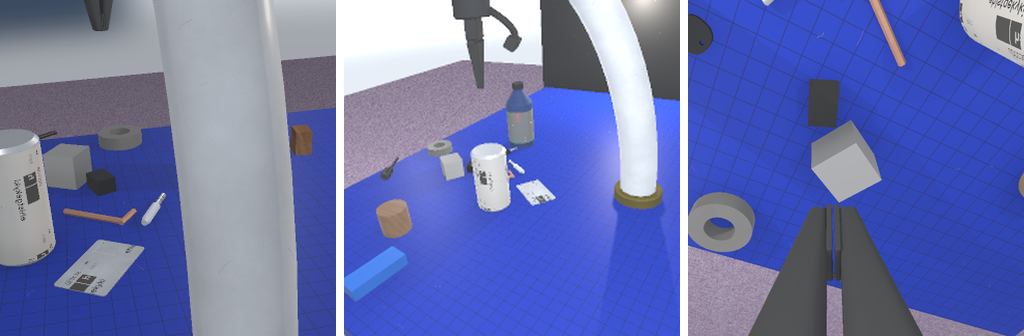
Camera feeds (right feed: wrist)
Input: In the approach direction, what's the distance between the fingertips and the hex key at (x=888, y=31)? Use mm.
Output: 197 mm
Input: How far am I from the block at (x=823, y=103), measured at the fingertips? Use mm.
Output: 184 mm
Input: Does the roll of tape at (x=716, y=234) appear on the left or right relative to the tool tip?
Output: left
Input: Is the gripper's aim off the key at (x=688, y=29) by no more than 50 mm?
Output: no
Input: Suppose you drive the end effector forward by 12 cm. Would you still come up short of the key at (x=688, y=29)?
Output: yes
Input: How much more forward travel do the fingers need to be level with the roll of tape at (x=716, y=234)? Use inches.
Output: 7.3 in
